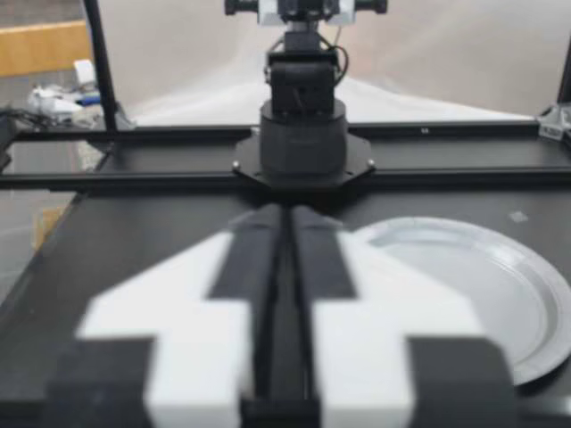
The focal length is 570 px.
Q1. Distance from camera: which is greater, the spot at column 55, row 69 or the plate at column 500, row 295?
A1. The spot at column 55, row 69 is deeper.

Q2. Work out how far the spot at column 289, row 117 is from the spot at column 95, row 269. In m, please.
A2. It comes to 0.319 m.

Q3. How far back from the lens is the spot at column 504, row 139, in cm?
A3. It's roughly 93.5 cm from the lens.

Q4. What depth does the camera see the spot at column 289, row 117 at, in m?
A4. The camera is 0.766 m from the spot at column 289, row 117.

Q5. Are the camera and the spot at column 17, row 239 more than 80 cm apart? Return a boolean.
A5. True

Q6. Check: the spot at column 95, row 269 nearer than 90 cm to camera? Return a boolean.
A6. True

